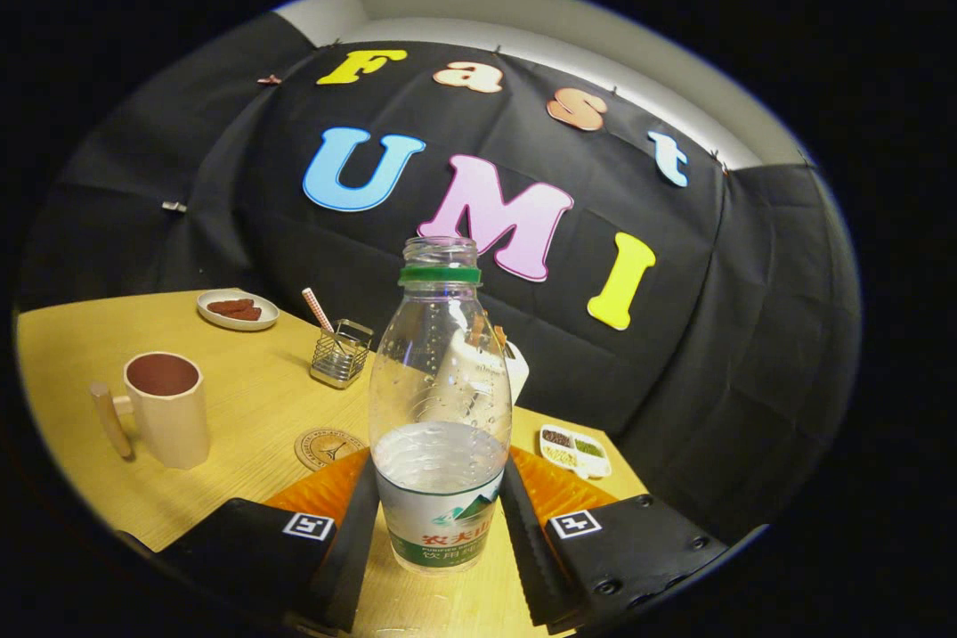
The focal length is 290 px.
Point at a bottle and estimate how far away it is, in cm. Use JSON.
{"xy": [440, 427], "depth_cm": 9.9}
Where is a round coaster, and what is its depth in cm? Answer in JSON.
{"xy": [325, 445], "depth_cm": 28.2}
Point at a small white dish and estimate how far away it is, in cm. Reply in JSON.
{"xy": [231, 293], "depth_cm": 63.1}
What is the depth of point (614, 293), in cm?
67.2
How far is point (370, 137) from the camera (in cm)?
63.8
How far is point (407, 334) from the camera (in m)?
0.10
